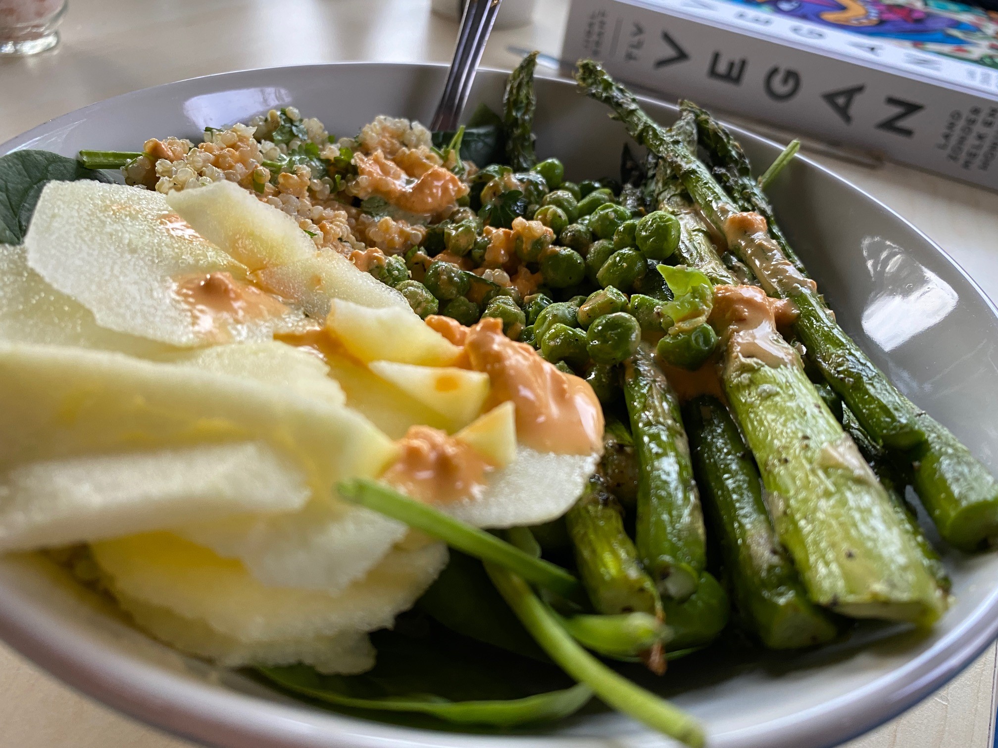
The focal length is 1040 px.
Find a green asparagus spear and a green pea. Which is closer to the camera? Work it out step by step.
Green asparagus spear: pixel (768, 269), depth ~ 22.7 cm
Green pea: pixel (689, 347), depth ~ 19.7 cm
Depths: 19.7 < 22.7
Closer: green pea
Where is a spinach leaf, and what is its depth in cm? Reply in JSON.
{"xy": [443, 682], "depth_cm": 16.4}
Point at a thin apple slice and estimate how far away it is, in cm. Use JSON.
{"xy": [259, 601], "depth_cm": 14.9}
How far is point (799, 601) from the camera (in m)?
0.156
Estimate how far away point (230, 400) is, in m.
0.150
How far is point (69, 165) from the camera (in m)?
0.228
